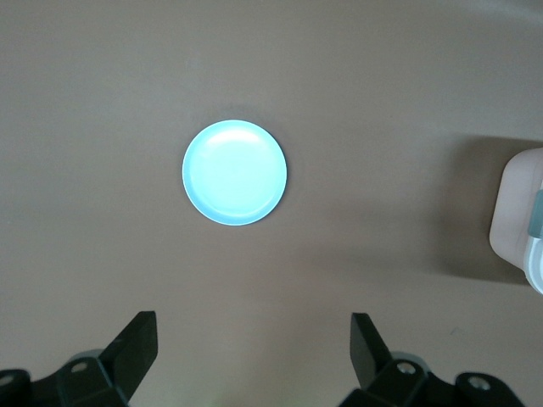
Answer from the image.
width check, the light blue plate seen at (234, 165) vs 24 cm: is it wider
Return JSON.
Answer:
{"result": false}
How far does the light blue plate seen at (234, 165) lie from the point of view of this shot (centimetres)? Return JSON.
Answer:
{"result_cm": 58.9}
